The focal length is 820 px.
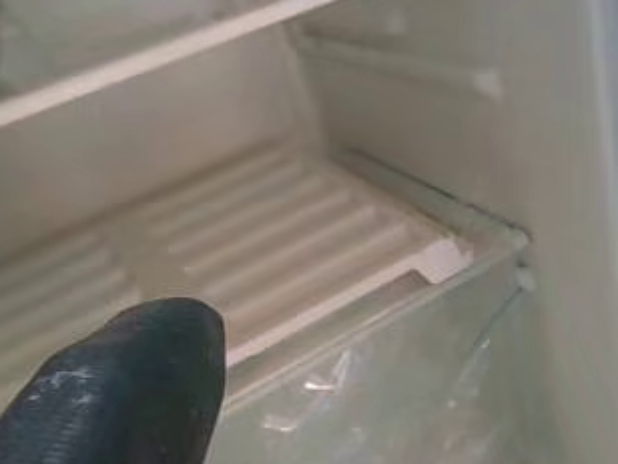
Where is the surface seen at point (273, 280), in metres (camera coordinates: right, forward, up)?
(-0.020, 0.500, -0.030)

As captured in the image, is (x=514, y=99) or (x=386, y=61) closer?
(x=514, y=99)

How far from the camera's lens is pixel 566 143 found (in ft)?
1.41

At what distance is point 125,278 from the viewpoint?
552 mm

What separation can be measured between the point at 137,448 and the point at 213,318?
3.1cm

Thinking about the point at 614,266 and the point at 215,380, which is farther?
the point at 614,266

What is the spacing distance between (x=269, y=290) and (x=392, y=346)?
81mm

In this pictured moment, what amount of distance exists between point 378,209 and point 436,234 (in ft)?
0.19

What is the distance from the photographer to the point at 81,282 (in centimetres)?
56.7

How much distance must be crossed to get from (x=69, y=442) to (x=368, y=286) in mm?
414

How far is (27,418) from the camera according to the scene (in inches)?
2.76

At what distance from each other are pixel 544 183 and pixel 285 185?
21.6 centimetres

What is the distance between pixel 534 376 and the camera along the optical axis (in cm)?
56.7

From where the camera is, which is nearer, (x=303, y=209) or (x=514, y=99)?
(x=514, y=99)

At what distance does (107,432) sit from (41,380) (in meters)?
0.01

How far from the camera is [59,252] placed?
61.7cm

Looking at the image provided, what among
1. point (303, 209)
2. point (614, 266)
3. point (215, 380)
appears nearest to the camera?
point (215, 380)

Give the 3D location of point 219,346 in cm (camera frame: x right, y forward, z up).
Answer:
(-1.1, 10.3, -1.4)

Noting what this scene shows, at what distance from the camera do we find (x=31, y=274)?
59.6 centimetres

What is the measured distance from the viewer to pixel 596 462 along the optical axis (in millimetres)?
551

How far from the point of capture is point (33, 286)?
580 mm

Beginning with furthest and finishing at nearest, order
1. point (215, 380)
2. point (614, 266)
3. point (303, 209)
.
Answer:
point (303, 209), point (614, 266), point (215, 380)

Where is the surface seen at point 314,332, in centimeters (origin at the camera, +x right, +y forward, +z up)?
(0.3, 46.3, -5.7)
